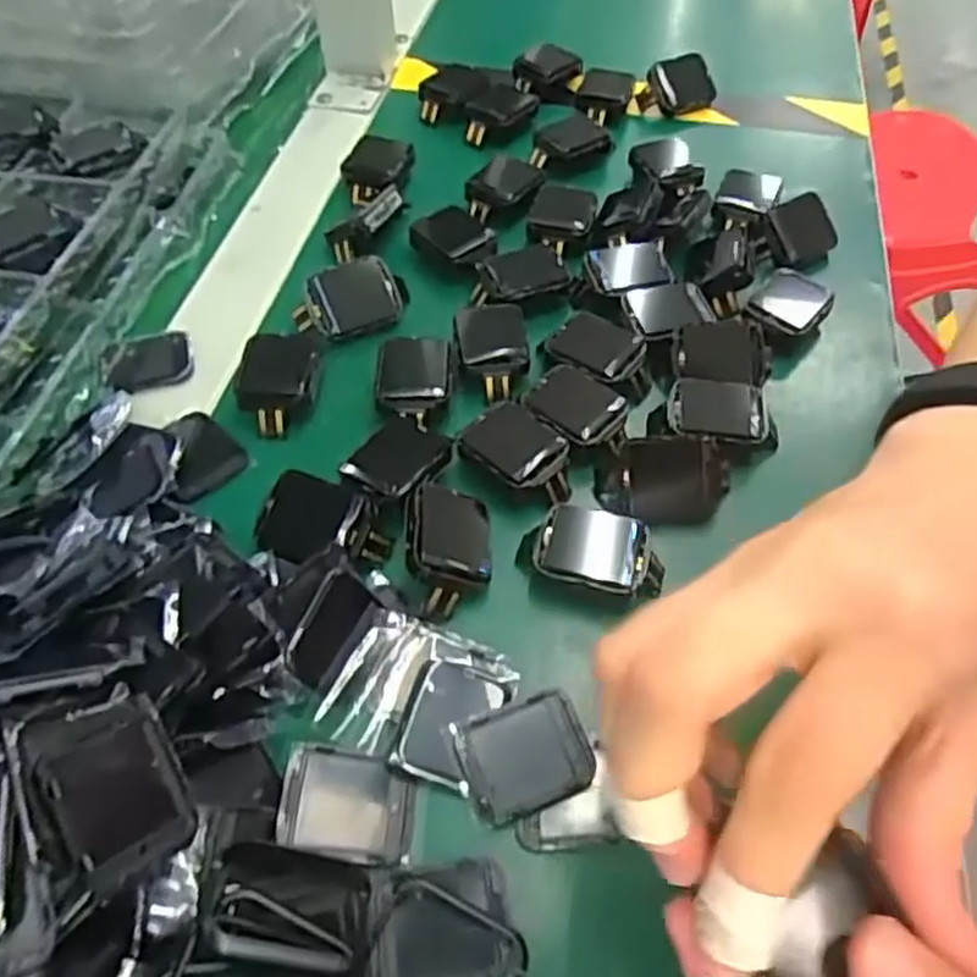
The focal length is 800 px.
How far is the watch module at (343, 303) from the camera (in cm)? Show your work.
Edges: (294, 320), (404, 283)
True size ≈ 5.4 cm
Size in the image = √((404 − 294)² + (320 − 283)²) = 116 px
Depth = focal length × true size / size in the image = 800 × 5.4 / 116 = 37.2 cm
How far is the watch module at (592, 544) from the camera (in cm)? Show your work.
Edges: (525, 536), (665, 571)
True size ≈ 5.4 cm
Size in the image = √((665 − 525)² + (571 − 536)²) = 144 px
Depth = focal length × true size / size in the image = 800 × 5.4 / 144 = 30.0 cm
